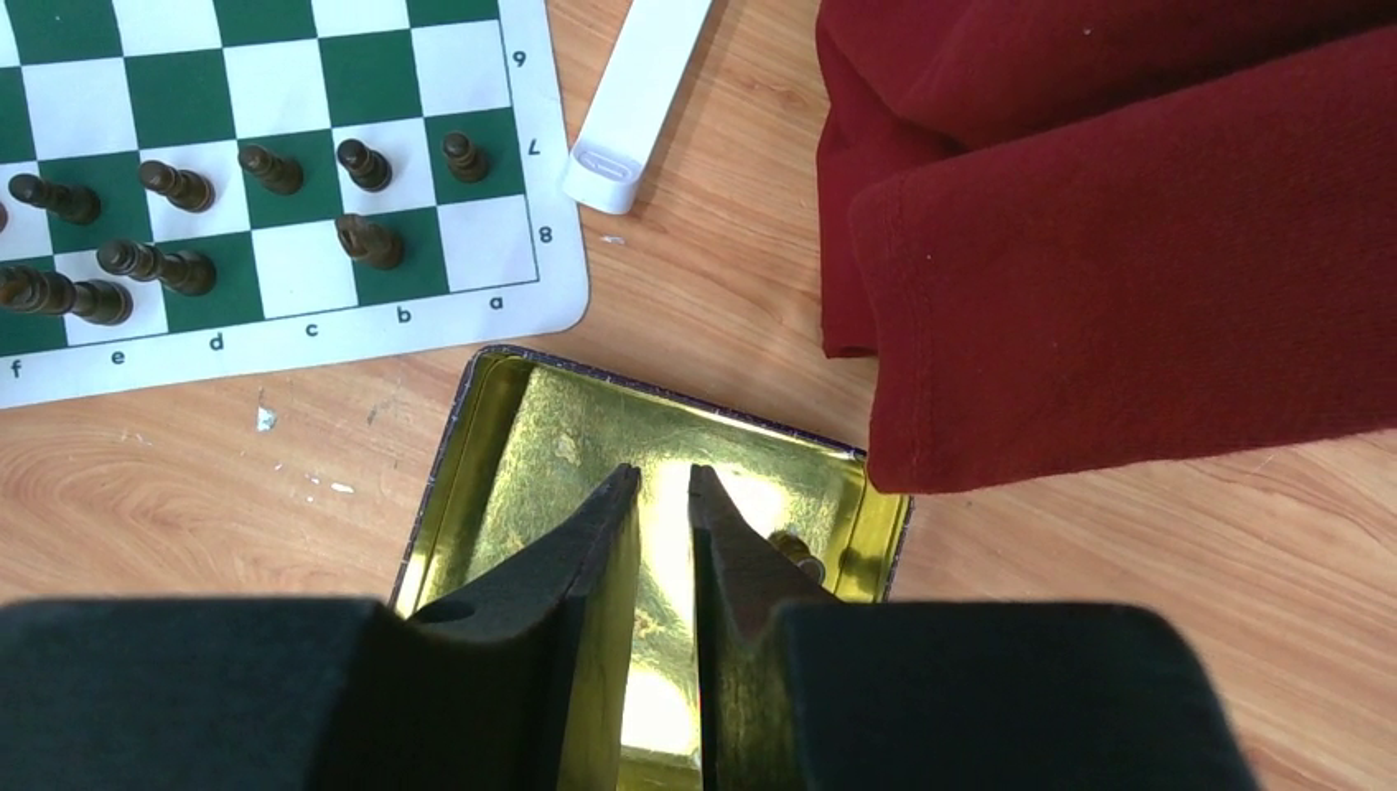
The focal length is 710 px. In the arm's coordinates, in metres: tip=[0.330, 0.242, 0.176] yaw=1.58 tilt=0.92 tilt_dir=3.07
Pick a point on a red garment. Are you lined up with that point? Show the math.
Red garment: pixel (1107, 163)
Going straight down, the gripper lands at: (638, 456)
Gap right in the image ≈ 0.070 m
Gap up in the image ≈ 0.055 m
Image right, in the arm's axes = (cos(yaw), sin(yaw)) = (cos(1.58), sin(1.58)) = (-0.009, 1.000)
Image up, in the arm's axes = (-sin(yaw), cos(yaw)) = (-1.000, -0.009)
Move = gap right × image right + gap up × image up = 0.070 × (-0.009, 1.000) + 0.055 × (-1.000, -0.009) = (-0.056, 0.070) m
New position = tip + move = (0.330, 0.242) + (-0.056, 0.070) = (0.274, 0.312) m
Length of the move = √((-0.056)² + 0.070²) = 0.090 m
Lined up (within 0.02 m)? 0.090 ≥ 0.02, so no
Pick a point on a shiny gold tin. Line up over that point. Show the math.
Shiny gold tin: pixel (551, 421)
Going straight down, the gripper lands at: (638, 456)
Gap right in the image ≈ -0.037 m
Gap up in the image ≈ 0.015 m
Image right, in the arm's axes = (cos(yaw), sin(yaw)) = (cos(1.58), sin(1.58)) = (-0.009, 1.000)
Image up, in the arm's axes = (-sin(yaw), cos(yaw)) = (-1.000, -0.009)
Move = gap right × image right + gap up × image up = -0.037 × (-0.009, 1.000) + 0.015 × (-1.000, -0.009) = (-0.015, -0.037) m
New position = tip + move = (0.330, 0.242) + (-0.015, -0.037) = (0.315, 0.205) m
Length of the move = √((-0.015)² + (-0.037)²) = 0.040 m
Lined up to begin with (within 0.02 m)? 0.040 ≥ 0.02, so no
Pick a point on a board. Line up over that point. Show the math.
Board: pixel (167, 81)
Going straight down, the gripper lands at: (638, 456)
Gap right in the image ≈ -0.190 m
Gap up in the image ≈ 0.149 m
Image right, in the arm's axes = (cos(yaw), sin(yaw)) = (cos(1.58), sin(1.58)) = (-0.009, 1.000)
Image up, in the arm's axes = (-sin(yaw), cos(yaw)) = (-1.000, -0.009)
Move = gap right × image right + gap up × image up = -0.190 × (-0.009, 1.000) + 0.149 × (-1.000, -0.009) = (-0.147, -0.191) m
New position = tip + move = (0.330, 0.242) + (-0.147, -0.191) = (0.183, 0.051) m
Length of the move = √((-0.147)² + (-0.191)²) = 0.241 m
Lined up to begin with (within 0.02 m)? 0.241 ≥ 0.02, so no
